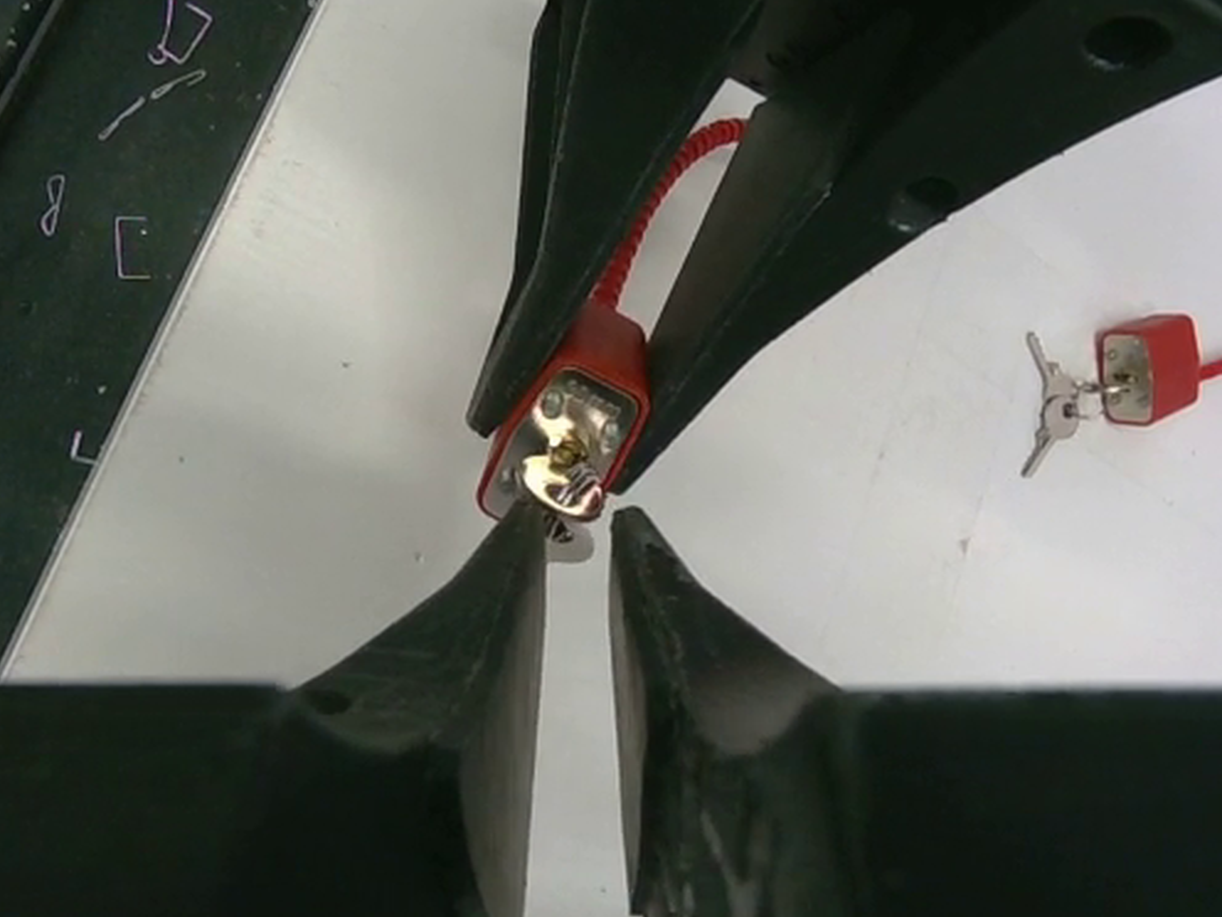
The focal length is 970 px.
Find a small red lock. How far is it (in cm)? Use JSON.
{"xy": [1149, 361], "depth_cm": 32.1}
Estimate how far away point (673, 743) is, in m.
0.06
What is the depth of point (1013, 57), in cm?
10.0
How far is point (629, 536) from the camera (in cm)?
12.7
